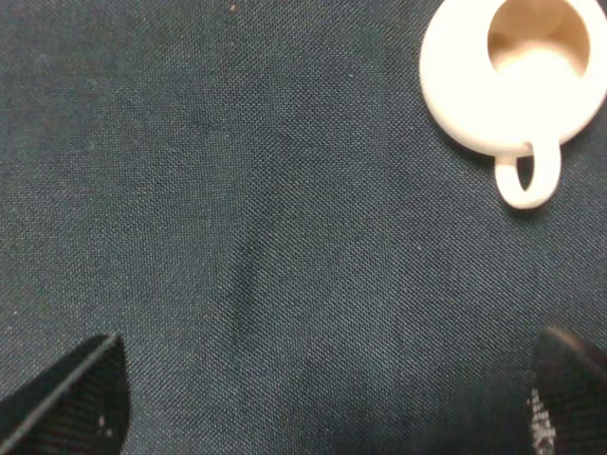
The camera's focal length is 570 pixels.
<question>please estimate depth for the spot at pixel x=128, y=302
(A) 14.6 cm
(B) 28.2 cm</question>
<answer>(B) 28.2 cm</answer>
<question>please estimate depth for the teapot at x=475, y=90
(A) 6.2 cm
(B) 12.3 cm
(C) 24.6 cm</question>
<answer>(C) 24.6 cm</answer>
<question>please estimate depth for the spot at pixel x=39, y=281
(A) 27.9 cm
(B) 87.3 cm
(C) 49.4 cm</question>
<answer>(A) 27.9 cm</answer>
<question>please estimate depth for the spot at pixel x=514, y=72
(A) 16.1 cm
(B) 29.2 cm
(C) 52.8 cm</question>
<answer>(B) 29.2 cm</answer>
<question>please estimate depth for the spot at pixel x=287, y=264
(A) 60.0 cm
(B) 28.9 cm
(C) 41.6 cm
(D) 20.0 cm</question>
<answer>(B) 28.9 cm</answer>
